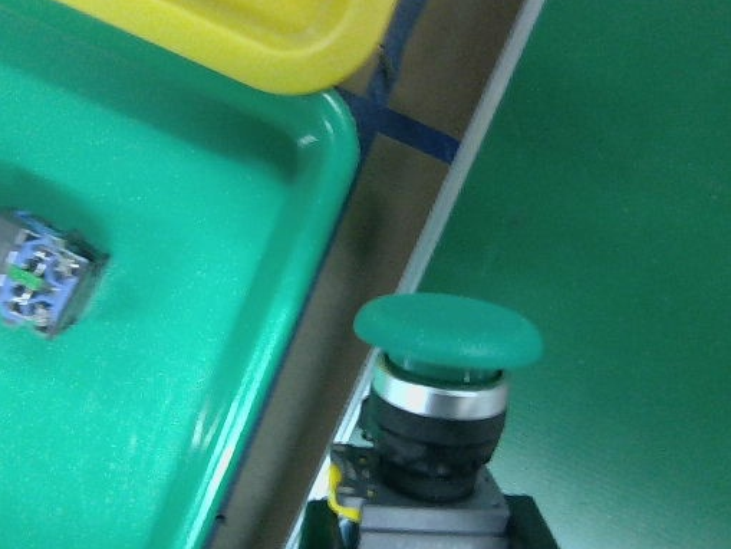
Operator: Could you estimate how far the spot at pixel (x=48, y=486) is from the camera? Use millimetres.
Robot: about 273 millimetres
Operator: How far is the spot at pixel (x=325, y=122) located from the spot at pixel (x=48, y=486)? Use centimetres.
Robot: about 18.7 centimetres
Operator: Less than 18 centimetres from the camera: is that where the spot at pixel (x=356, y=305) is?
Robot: nope
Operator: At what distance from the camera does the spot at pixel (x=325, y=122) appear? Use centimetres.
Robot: about 24.0 centimetres
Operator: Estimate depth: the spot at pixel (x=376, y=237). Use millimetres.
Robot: about 270 millimetres
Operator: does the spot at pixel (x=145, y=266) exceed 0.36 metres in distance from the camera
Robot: nope
